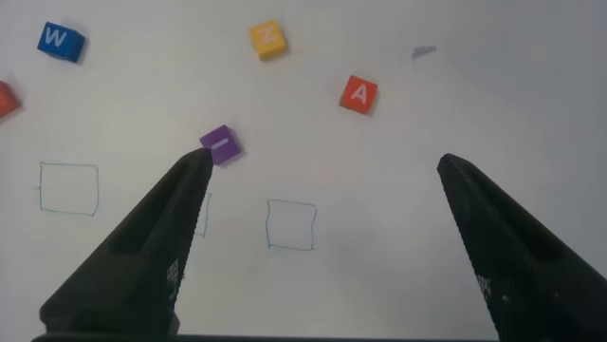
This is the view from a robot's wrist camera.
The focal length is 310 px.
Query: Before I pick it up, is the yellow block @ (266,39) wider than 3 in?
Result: No
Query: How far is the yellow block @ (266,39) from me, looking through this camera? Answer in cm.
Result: 31.0 cm
